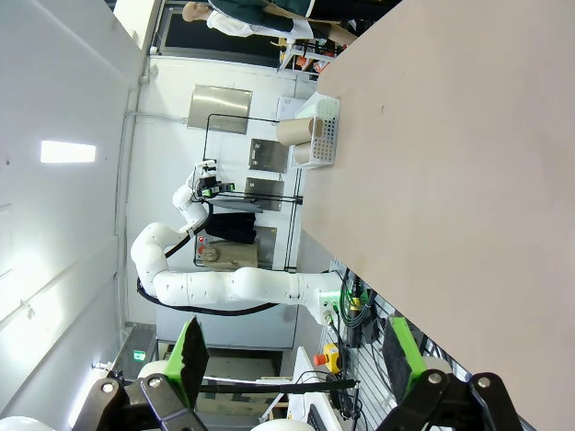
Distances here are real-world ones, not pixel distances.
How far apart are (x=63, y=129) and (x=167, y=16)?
8.478ft

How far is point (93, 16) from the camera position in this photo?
208.5cm

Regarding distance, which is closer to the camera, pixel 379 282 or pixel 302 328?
pixel 379 282

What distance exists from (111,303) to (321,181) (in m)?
3.76

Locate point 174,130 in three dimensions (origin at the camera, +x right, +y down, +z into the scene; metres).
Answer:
(-1.440, -1.083, 3.989)

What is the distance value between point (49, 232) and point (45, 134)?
2.471 ft

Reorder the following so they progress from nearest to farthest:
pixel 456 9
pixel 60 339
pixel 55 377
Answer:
pixel 456 9 < pixel 55 377 < pixel 60 339

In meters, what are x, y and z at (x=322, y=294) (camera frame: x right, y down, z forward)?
(0.115, 0.261, 1.074)

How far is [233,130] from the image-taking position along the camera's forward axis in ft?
13.56

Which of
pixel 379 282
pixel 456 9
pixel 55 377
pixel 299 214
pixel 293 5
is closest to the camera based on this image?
pixel 456 9

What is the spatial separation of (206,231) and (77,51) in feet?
8.85

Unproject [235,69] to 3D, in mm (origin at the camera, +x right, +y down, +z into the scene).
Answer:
(-677, -1924, 4058)

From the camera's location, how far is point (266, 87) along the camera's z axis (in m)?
4.15

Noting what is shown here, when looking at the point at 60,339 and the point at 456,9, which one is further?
the point at 60,339

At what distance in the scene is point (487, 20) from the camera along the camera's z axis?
33.0 cm

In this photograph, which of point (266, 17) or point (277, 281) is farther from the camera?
point (266, 17)

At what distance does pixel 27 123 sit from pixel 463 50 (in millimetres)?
2329

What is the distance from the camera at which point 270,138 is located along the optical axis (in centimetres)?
423.5

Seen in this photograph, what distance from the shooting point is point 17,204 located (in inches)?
65.01

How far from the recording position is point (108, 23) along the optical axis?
7.875ft

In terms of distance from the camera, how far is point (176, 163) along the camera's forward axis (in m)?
4.03

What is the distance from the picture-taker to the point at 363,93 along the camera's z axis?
0.75 meters

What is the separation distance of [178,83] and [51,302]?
3.05 meters
